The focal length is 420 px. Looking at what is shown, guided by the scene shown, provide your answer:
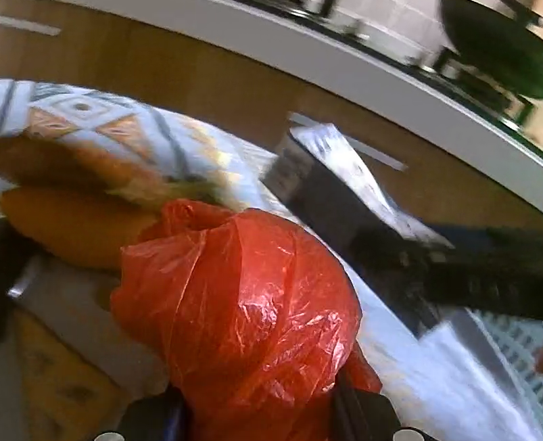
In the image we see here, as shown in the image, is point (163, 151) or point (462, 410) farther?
point (163, 151)

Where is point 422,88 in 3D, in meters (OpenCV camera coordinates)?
(0.166, -0.148, 0.423)

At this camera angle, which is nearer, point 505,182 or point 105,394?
point 105,394

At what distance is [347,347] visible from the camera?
0.336 ft

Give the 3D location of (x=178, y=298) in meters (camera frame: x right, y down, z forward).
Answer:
(-0.020, 0.017, 0.088)

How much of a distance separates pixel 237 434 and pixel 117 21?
0.505 metres

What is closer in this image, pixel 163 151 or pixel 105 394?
pixel 105 394

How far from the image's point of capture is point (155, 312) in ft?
0.293

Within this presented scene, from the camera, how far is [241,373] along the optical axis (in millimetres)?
87

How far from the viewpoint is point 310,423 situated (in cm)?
9.3

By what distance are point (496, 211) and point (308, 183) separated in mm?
359

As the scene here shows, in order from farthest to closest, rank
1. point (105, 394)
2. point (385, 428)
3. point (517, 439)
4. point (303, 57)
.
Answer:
point (303, 57) > point (517, 439) > point (105, 394) > point (385, 428)

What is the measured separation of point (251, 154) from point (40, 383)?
0.251 metres

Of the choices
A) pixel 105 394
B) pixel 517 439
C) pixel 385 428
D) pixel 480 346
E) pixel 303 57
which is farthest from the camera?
pixel 303 57

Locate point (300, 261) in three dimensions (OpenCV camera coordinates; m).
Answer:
(0.007, 0.010, 0.104)

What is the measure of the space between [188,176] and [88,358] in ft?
0.508

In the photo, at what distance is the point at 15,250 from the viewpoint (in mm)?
164

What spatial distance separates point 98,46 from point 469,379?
53.7 cm

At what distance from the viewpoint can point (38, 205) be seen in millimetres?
164

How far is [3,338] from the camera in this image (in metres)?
0.139

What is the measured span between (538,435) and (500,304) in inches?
6.83

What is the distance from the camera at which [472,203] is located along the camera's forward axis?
478 millimetres

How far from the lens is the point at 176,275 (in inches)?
3.58
